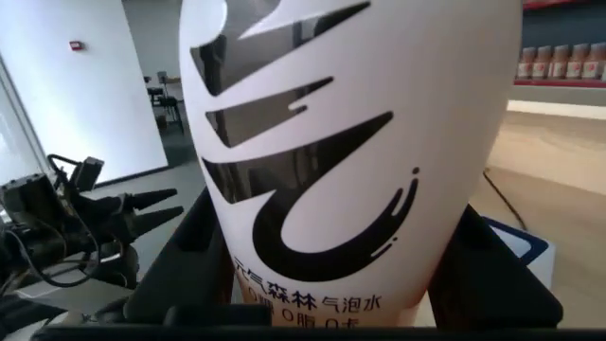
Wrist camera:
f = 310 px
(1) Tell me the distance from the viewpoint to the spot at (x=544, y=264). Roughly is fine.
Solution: Approx. 34 centimeters
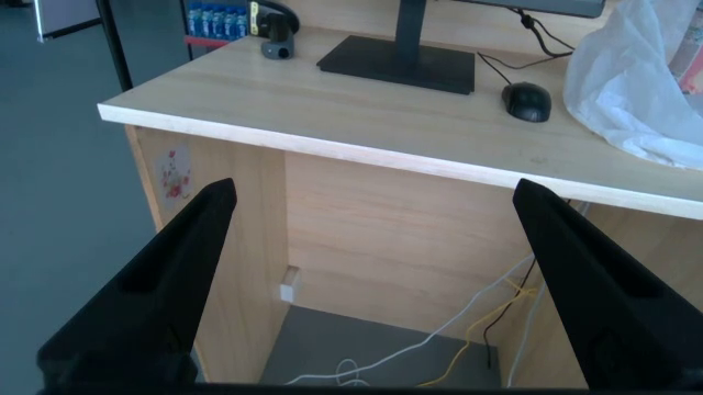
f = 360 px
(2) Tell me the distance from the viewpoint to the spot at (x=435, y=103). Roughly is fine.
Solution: Approx. 47 centimeters
